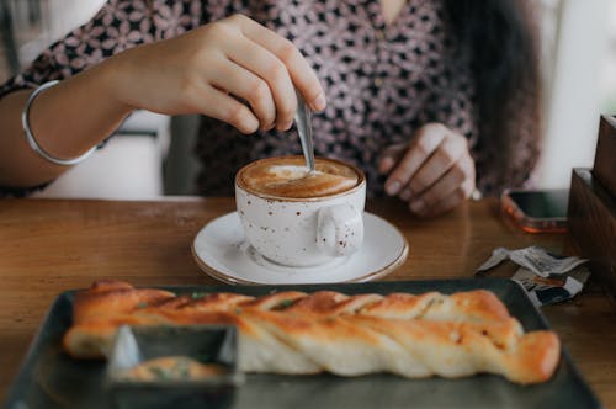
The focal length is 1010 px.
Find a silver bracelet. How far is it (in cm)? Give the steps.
Position in the image: (32, 137)
Opposite edges: (28, 97), (64, 165)
Size in the image = sqrt((64 - 28)^2 + (165 - 97)^2) = 77 px
Real size ≈ 6.4 cm
Distance = focal length * real size / size in the image = 1010 * 6.4 / 77 = 83.9 cm
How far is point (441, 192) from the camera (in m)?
0.806
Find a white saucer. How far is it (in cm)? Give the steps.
Position in the image: (256, 269)
Opposite edges: (195, 256), (404, 256)
Size in the image = 404 - 195 = 209 px
Real size ≈ 14.6 cm
Distance = focal length * real size / size in the image = 1010 * 14.6 / 209 = 70.6 cm
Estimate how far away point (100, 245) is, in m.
0.749
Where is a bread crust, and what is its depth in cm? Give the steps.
Position in the image: (333, 329)
Opposite edges: (74, 311), (558, 348)
Size in the image = sqrt((558 - 74)^2 + (348 - 311)^2) = 485 px
Real size ≈ 26.8 cm
Distance = focal length * real size / size in the image = 1010 * 26.8 / 485 = 55.8 cm
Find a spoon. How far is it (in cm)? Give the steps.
Position in the image: (304, 131)
Opposite edges: (298, 93), (311, 171)
Size in the image = sqrt((311 - 298)^2 + (171 - 93)^2) = 79 px
Real size ≈ 5.8 cm
Distance = focal length * real size / size in the image = 1010 * 5.8 / 79 = 74.2 cm
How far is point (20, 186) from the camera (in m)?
0.894
